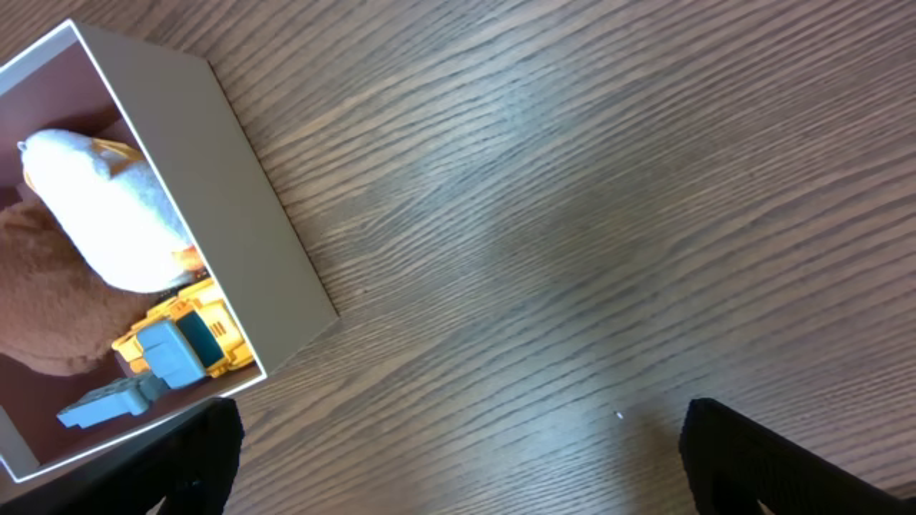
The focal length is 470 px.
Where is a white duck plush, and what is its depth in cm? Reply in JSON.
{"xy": [90, 176], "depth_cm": 25.4}
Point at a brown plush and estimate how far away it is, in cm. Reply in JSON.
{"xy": [67, 314], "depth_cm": 26.8}
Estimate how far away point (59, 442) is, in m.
0.30
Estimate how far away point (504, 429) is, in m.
0.32
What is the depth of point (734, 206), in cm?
26.3
